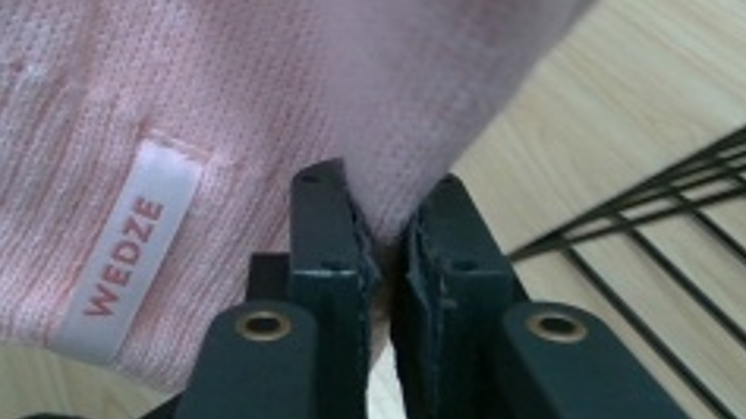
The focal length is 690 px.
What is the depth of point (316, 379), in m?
0.07
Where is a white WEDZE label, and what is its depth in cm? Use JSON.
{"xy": [158, 190], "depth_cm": 12.2}
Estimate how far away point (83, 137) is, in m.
0.12
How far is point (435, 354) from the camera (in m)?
0.08
